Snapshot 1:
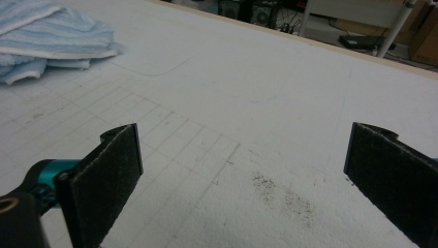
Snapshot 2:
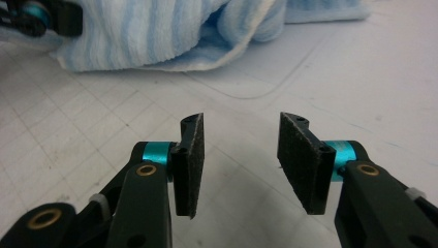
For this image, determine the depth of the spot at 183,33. about 14.4 cm
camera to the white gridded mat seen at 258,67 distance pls about 16.1 cm
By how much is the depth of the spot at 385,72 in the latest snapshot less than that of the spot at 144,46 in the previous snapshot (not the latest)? 19.1 cm
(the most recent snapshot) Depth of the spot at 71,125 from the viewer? about 15.3 cm
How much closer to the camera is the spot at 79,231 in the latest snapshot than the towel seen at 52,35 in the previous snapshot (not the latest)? 20.5 cm
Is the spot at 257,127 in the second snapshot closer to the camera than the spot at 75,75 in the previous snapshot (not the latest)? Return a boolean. true
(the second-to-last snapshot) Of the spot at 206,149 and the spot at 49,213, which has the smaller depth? the spot at 49,213
